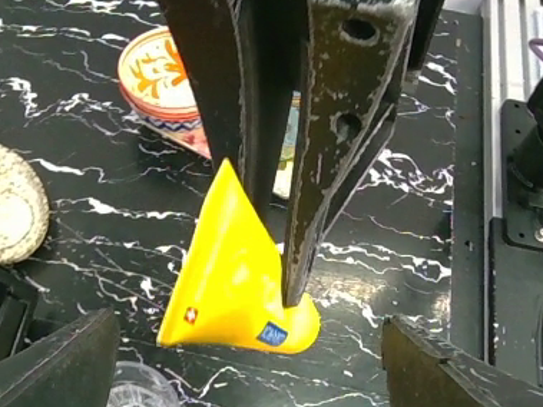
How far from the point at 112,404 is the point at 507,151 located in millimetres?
494

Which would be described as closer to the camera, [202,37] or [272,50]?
[202,37]

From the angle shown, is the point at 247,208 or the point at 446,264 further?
the point at 446,264

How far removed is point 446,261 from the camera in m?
0.567

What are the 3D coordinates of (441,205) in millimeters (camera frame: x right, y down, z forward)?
(182, 3, 604)

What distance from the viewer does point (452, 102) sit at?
0.687 metres

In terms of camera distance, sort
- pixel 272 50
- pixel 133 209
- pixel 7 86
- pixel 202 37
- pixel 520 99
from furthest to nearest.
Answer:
pixel 520 99 → pixel 7 86 → pixel 133 209 → pixel 272 50 → pixel 202 37

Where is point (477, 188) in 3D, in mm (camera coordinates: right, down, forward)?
(227, -16, 626)

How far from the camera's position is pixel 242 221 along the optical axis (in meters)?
0.149

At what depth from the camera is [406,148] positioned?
2.104ft

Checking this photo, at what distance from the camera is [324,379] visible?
488 mm

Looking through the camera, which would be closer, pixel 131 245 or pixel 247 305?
pixel 247 305

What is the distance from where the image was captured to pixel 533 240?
1.902 feet

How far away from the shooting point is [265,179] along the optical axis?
7.72 inches

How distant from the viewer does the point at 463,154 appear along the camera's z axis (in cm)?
65.0

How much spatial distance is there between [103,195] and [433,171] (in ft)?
1.167

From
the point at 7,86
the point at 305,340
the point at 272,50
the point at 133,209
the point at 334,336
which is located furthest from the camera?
the point at 7,86

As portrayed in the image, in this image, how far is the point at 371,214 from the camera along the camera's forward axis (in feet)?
1.933

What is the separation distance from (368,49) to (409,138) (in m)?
0.539

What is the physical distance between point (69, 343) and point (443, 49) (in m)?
0.711

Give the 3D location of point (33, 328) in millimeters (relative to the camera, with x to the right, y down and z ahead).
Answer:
(-214, 112, 485)

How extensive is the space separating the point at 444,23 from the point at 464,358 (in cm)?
73.3

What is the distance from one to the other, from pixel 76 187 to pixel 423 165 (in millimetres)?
374
